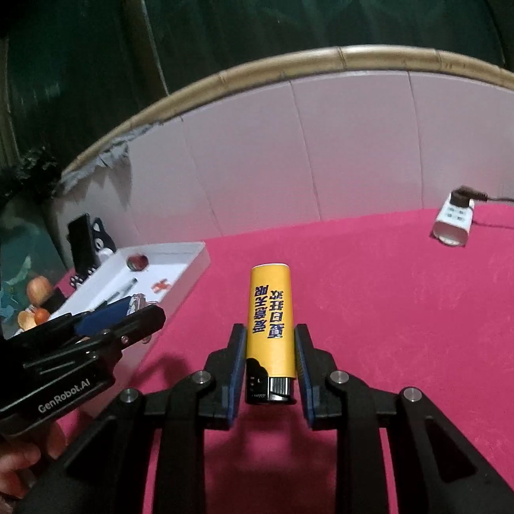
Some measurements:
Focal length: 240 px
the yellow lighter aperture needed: 2.1 cm
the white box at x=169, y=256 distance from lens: 41.7 cm
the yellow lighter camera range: 9.6 cm
